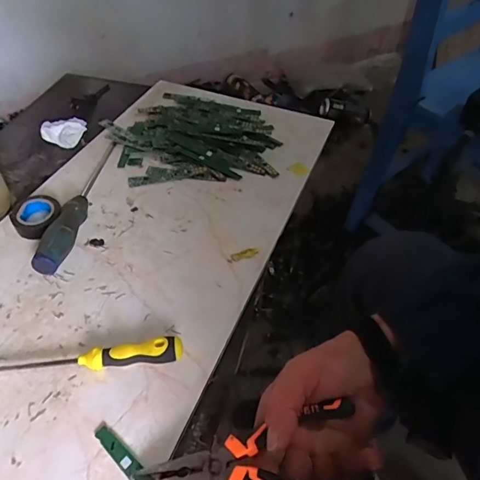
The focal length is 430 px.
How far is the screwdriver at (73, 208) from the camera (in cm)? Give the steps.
Edges: (111, 142), (44, 274)
True size across the line of sight ≈ 17.5 cm
Size in the image = √((111 - 44)² + (274 - 142)²) = 148 px
Distance from the camera = focal length × true size / size in the image = 430 × 17.5 / 148 = 50.8 cm
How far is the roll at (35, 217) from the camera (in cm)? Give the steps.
Edges: (49, 196), (19, 235)
True size across the line of sight ≈ 5.5 cm
Size in the image = √((49 - 19)² + (235 - 196)²) = 49 px
Distance from the camera = focal length × true size / size in the image = 430 × 5.5 / 49 = 48.3 cm
